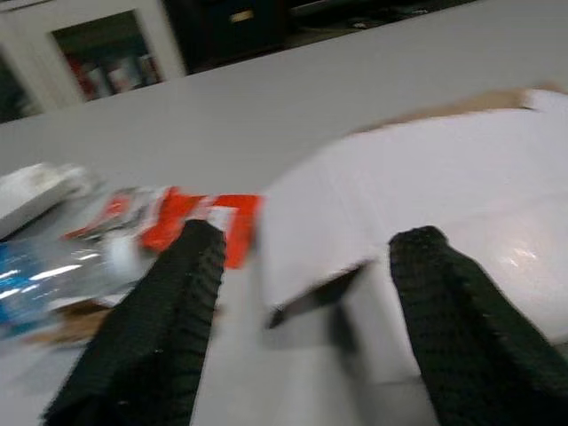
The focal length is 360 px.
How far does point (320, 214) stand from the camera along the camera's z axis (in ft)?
0.617

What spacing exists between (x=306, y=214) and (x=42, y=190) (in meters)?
0.280

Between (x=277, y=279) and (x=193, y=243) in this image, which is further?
(x=277, y=279)

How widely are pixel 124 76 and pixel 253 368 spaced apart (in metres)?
1.061

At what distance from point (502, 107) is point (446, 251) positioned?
17.3 centimetres

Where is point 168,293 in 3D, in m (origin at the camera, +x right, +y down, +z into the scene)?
(-0.021, 0.016, 0.068)

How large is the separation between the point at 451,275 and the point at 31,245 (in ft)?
0.800

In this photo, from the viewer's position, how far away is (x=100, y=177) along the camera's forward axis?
0.385 m

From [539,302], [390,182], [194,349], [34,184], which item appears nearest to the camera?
[194,349]

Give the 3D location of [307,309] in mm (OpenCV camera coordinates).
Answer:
(14, 52, 187)

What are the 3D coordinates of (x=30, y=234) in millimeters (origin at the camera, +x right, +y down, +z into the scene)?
(-219, 23, 315)

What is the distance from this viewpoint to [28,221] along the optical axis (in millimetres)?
317

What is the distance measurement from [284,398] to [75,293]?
0.143 m

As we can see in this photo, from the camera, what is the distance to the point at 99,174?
1.286 ft

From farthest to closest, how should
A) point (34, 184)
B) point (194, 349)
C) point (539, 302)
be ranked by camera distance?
point (34, 184)
point (539, 302)
point (194, 349)

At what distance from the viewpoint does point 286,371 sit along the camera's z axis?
0.529 feet

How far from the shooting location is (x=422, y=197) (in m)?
0.165

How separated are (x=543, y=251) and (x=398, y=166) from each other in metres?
0.079

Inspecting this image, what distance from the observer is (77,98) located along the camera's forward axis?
100.4 centimetres

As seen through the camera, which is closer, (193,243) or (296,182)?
(193,243)

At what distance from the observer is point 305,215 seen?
0.196 metres

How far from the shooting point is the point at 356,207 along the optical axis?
0.177m

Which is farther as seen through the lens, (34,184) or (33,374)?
(34,184)
